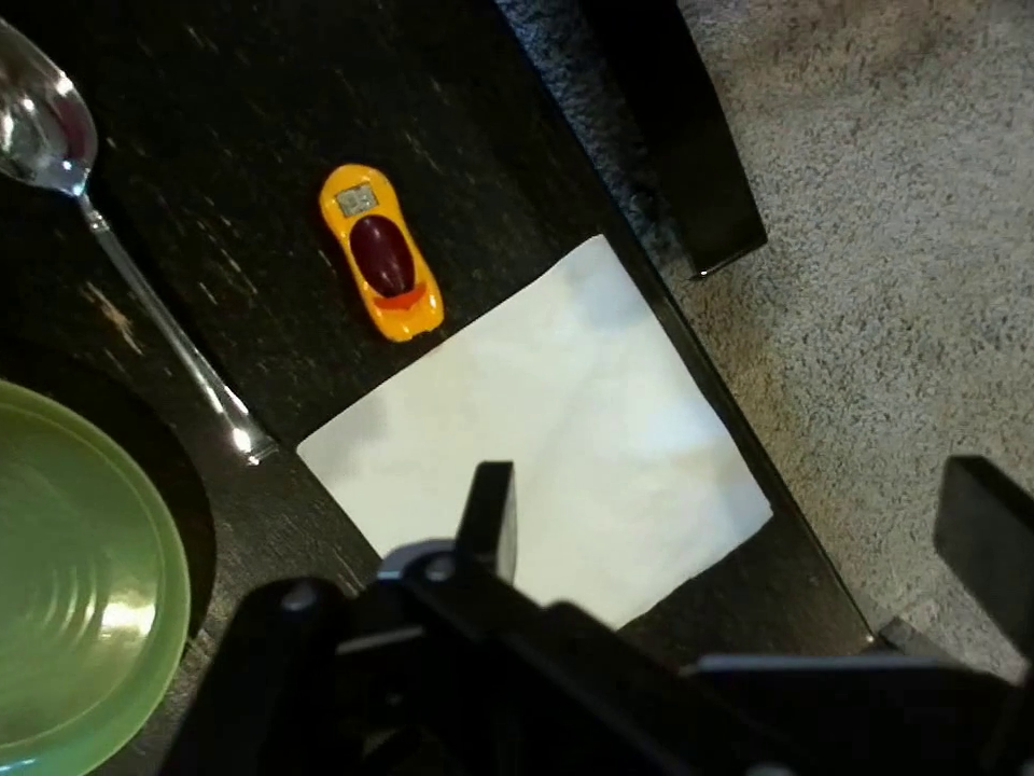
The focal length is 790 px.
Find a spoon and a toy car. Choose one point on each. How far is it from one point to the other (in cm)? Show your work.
Spoon: at (111, 239), depth ~ 30.9 cm
Toy car: at (382, 257), depth ~ 31.8 cm
Offset in the image plane ~ 10.4 cm
Depth offset = 31.8 - 30.9 = 0.9 cm
Total distance = sqrt(offset in the image plane**2 + depth offset**2) = sqrt(10.4**2 + 0.9**2) = 10.4 cm
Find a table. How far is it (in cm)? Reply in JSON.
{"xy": [242, 98], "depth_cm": 31.6}
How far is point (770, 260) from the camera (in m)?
0.796
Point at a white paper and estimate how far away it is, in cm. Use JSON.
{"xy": [555, 431], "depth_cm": 36.6}
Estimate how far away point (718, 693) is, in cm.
8.6
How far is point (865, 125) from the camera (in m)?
0.798
